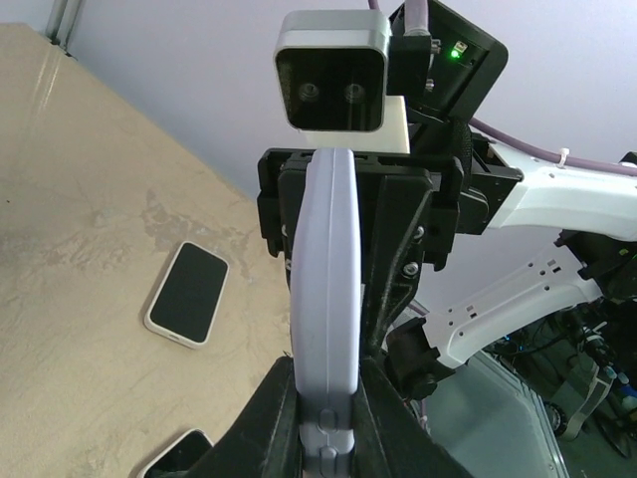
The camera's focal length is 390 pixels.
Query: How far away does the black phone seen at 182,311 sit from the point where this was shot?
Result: 18 inches
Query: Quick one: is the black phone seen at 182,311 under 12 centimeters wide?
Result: yes
